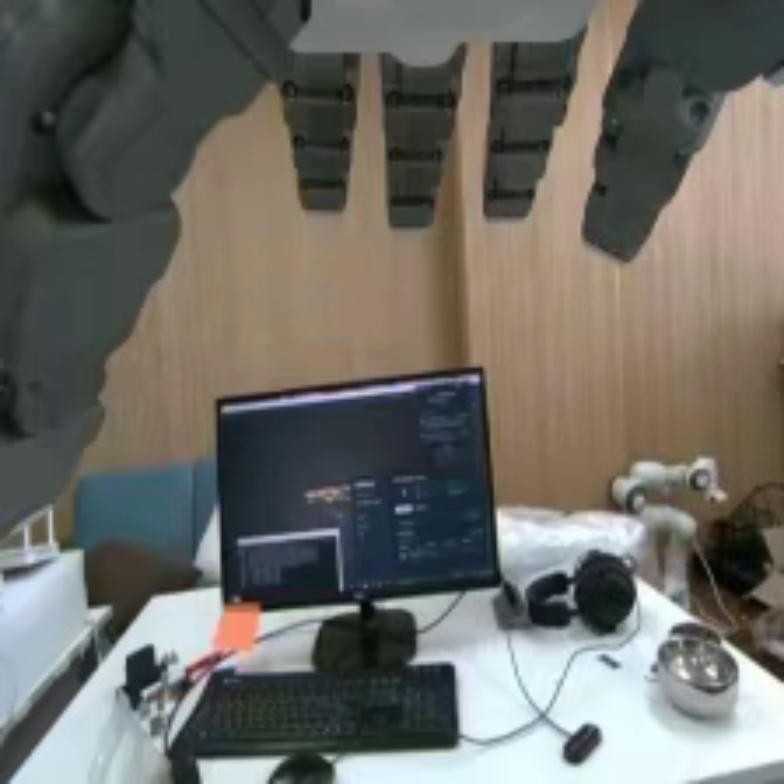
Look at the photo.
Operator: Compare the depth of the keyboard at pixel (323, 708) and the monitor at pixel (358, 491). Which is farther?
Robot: The more distant is the monitor.
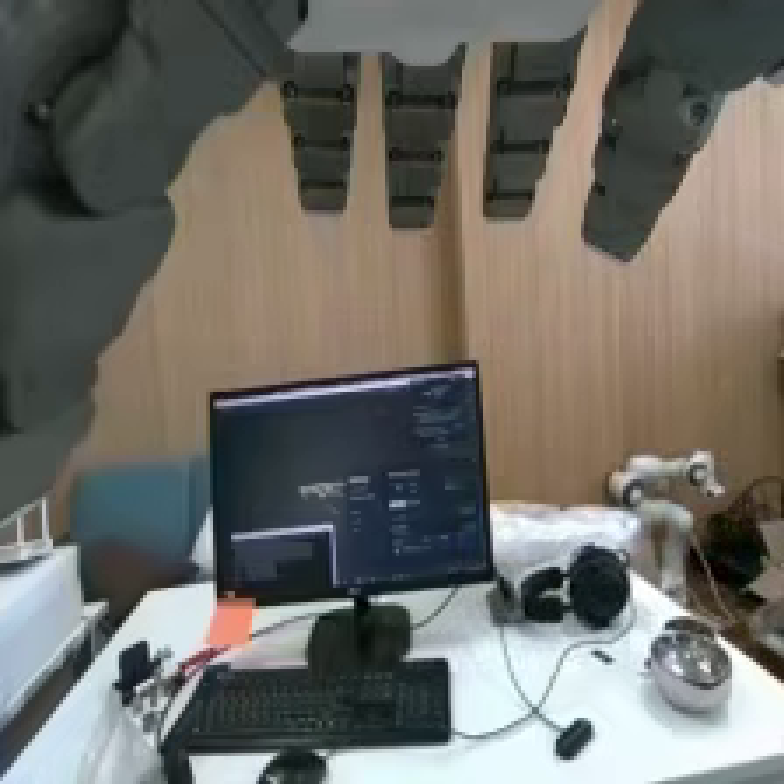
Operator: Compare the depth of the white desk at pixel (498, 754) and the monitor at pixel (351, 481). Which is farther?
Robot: The more distant is the monitor.
